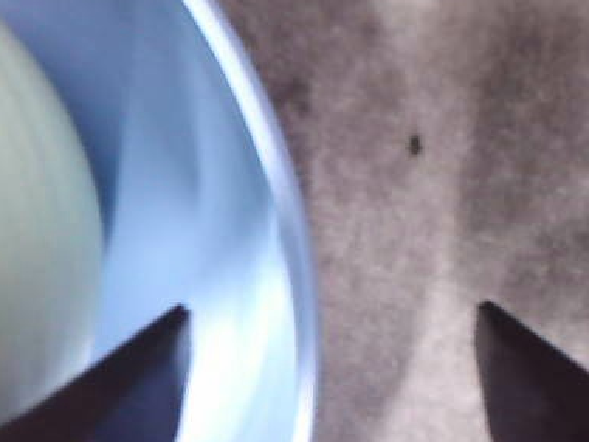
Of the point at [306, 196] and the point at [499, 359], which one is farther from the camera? The point at [306, 196], it's more distant.
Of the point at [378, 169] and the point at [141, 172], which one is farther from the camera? The point at [141, 172], it's more distant.
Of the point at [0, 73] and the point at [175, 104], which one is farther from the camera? The point at [175, 104], it's more distant.
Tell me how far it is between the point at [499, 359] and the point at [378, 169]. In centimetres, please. About 4.4 cm apart.
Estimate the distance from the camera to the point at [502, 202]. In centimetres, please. Maybe 12.4 cm.
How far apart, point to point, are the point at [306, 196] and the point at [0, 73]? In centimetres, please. Just about 6.0 cm.
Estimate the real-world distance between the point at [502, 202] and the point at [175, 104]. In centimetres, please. I get 7.1 cm.
